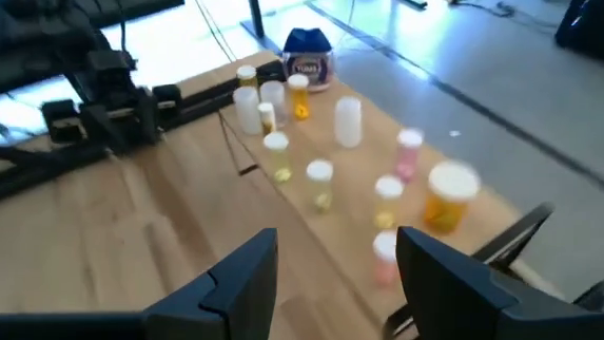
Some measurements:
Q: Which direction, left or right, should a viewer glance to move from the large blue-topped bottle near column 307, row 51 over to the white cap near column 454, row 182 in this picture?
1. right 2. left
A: 1.
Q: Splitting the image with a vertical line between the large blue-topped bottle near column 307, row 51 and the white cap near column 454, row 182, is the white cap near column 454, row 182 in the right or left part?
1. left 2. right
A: 2.
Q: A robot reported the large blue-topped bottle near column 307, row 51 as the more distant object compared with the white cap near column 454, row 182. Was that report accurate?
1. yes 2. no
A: 1.
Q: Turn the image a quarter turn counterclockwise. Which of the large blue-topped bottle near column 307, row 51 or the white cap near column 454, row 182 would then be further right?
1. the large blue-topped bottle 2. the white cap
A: 2.
